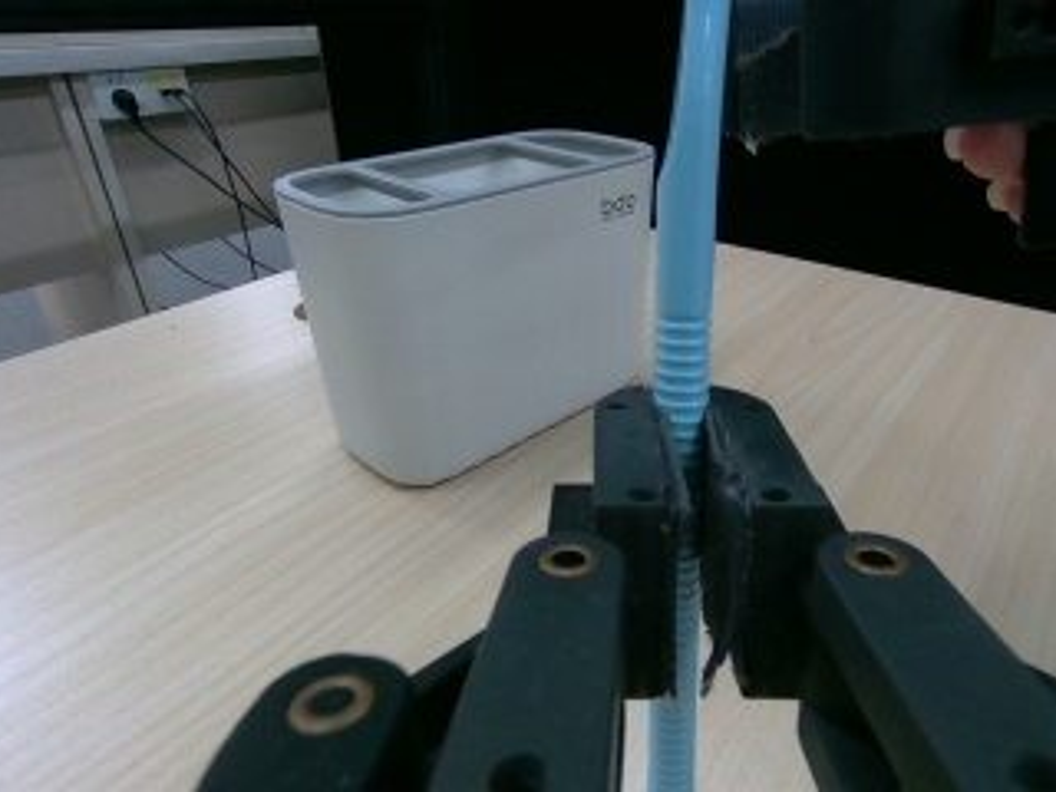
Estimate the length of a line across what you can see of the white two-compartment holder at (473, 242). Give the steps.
Real size: about 13.4 cm
Opposite edges: (459, 143), (510, 442)
Apparent size = sqrt((510 - 459)^2 + (442 - 143)^2) = 303 px
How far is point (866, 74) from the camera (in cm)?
9.3
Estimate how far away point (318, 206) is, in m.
0.235
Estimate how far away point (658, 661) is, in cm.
7.7
